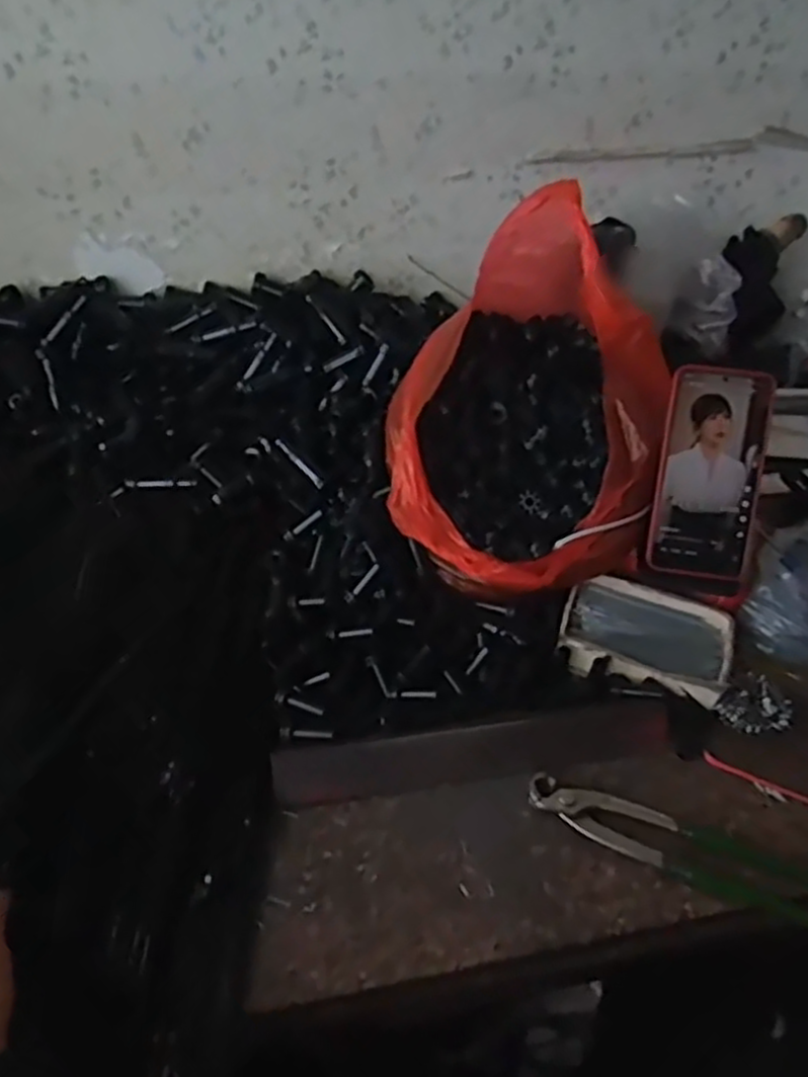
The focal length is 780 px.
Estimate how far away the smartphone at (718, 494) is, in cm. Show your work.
Edge pixels: (731, 369), (699, 592)
Actual span across the line of sight ≈ 17.9 cm
Span in the image = √((731 − 699)² + (592 − 369)²) = 225 px
Distance from the camera = focal length × actual span ÷ span in the image = 780 × 17.9 ÷ 225 = 62.1 cm
